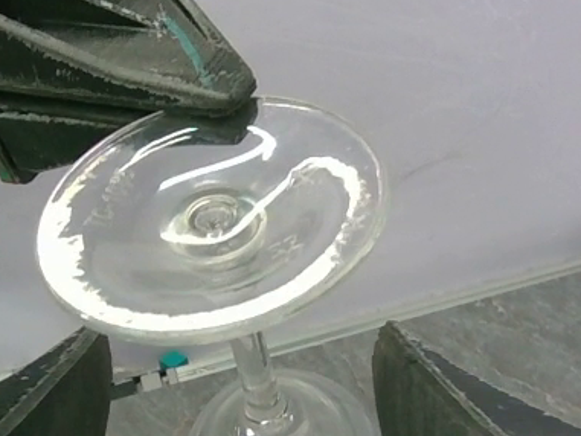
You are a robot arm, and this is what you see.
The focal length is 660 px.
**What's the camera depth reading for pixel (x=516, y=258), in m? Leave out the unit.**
0.902

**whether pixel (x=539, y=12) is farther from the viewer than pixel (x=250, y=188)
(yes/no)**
yes

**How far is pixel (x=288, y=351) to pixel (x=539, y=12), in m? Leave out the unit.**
0.456

